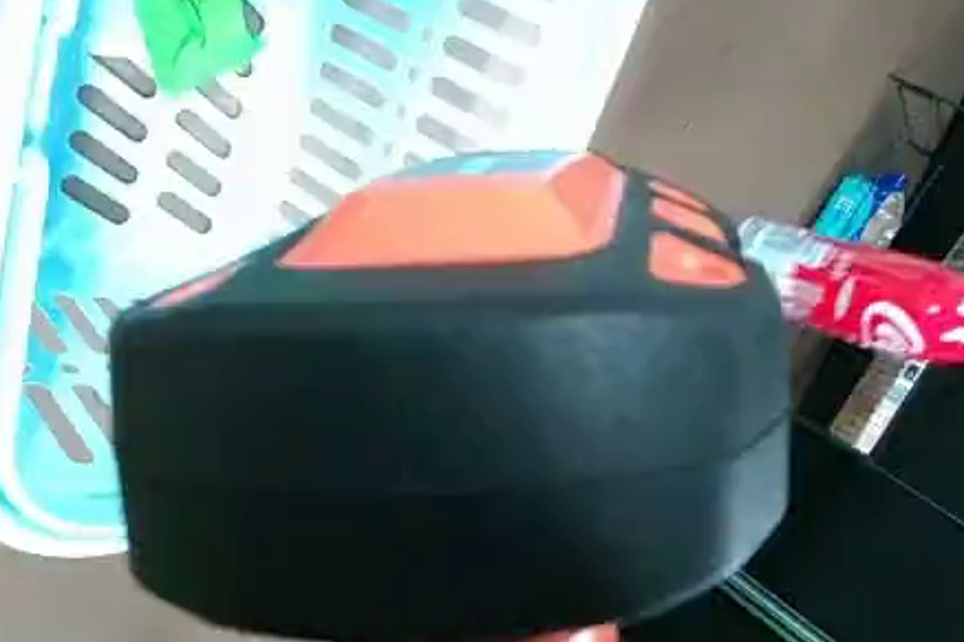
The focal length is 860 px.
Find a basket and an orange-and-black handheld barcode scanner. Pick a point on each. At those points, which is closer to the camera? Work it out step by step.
Basket: at (433, 27), depth ~ 42.2 cm
Orange-and-black handheld barcode scanner: at (468, 429), depth ~ 6.7 cm
Comparison: 6.7 < 42.2
Answer: orange-and-black handheld barcode scanner
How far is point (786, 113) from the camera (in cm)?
86.5
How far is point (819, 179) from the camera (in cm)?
100.0
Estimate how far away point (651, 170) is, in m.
0.754
